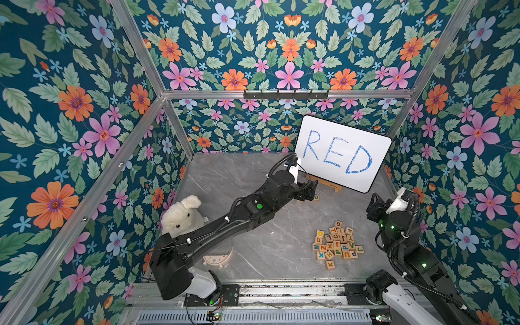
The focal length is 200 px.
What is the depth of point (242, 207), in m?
0.529
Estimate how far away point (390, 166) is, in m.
1.168
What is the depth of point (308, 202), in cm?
101.2
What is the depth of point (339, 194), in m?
1.044
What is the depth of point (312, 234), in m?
0.907
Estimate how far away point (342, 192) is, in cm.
104.7
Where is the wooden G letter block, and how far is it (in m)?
(338, 224), 0.906 m
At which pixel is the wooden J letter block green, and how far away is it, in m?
(359, 249), 0.839 m
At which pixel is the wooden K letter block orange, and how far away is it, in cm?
(330, 263), 80.1 cm
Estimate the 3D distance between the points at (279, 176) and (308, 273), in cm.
49.4
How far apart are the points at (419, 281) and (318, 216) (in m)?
0.513
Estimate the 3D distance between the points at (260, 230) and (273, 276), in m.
0.204
